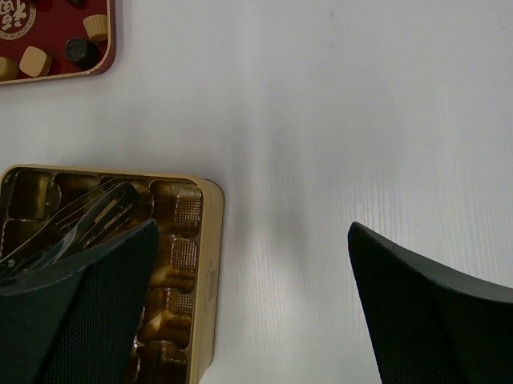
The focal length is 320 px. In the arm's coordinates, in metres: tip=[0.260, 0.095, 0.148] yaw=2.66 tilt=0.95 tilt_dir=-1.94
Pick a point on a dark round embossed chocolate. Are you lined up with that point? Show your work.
Dark round embossed chocolate: at (82, 52)
Spot straight below the gripper: (278, 221)
Error right in the picture ≈ -0.182 m
Error up in the picture ≈ 0.159 m
Picture right, in the arm's axes = (cos(yaw), sin(yaw)) = (cos(2.66), sin(2.66)) = (-0.886, 0.463)
Picture up, in the arm's axes = (-sin(yaw), cos(yaw)) = (-0.463, -0.886)
Move = error right × picture right + error up × picture up = -0.182 × (-0.886, 0.463) + 0.159 × (-0.463, -0.886) = (0.088, -0.225) m
New position = tip + move = (0.260, 0.095) + (0.088, -0.225) = (0.348, -0.130) m
Distance to move = √(0.088² + (-0.225)²) = 0.242 m
Lined up (within 0.02 m)? 0.242 ≥ 0.02, so no
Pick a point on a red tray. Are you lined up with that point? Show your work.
Red tray: at (49, 23)
Spot straight below the gripper: (278, 221)
Error right in the picture ≈ -0.231 m
Error up in the picture ≈ 0.198 m
Picture right, in the arm's axes = (cos(yaw), sin(yaw)) = (cos(2.66), sin(2.66)) = (-0.886, 0.463)
Picture up, in the arm's axes = (-sin(yaw), cos(yaw)) = (-0.463, -0.886)
Move = error right × picture right + error up × picture up = -0.231 × (-0.886, 0.463) + 0.198 × (-0.463, -0.886) = (0.113, -0.282) m
New position = tip + move = (0.260, 0.095) + (0.113, -0.282) = (0.373, -0.187) m
Distance to move = √(0.113² + (-0.282)²) = 0.304 m
Lined up (within 0.02 m)? 0.304 ≥ 0.02, so no
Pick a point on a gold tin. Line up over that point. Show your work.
Gold tin: at (173, 340)
Spot straight below the gripper: (278, 221)
Error right in the picture ≈ -0.078 m
Error up in the picture ≈ -0.093 m
Picture right, in the arm's axes = (cos(yaw), sin(yaw)) = (cos(2.66), sin(2.66)) = (-0.886, 0.463)
Picture up, in the arm's axes = (-sin(yaw), cos(yaw)) = (-0.463, -0.886)
Move = error right × picture right + error up × picture up = -0.078 × (-0.886, 0.463) + (-0.093) × (-0.463, -0.886) = (0.112, 0.046) m
New position = tip + move = (0.260, 0.095) + (0.112, 0.046) = (0.372, 0.141) m
Distance to move = √(0.112² + 0.046²) = 0.121 m
Lined up before the move (within 0.02 m)? 0.121 ≥ 0.02, so no
